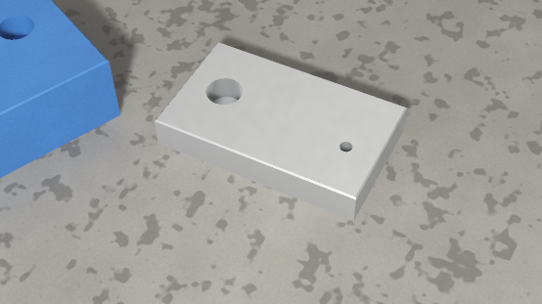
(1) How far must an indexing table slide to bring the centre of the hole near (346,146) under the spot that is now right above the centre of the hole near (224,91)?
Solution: 46 mm
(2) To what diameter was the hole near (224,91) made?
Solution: 12 mm
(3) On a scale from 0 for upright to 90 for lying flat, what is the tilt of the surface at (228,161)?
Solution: 0 deg
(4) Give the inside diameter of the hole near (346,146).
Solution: 4 mm
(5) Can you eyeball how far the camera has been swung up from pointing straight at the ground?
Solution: 40 deg
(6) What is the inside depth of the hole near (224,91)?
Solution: 9 mm
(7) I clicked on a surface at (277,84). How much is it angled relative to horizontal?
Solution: 0 deg
